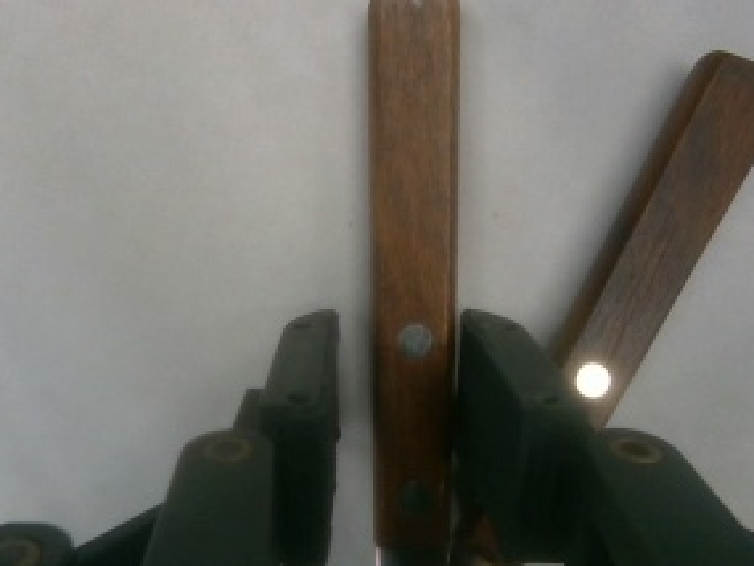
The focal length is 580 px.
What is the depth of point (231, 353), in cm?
11.3
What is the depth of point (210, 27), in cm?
11.0
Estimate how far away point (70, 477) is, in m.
0.115
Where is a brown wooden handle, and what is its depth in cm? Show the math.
Location: (400, 186)
Edge pixels: (374, 275), (453, 275)
Span in the image = 453 - 374 = 79 px
Physical span ≈ 1.4 cm
Depth = focal length × physical span / span in the image = 580 × 1.4 / 79 = 10.3 cm
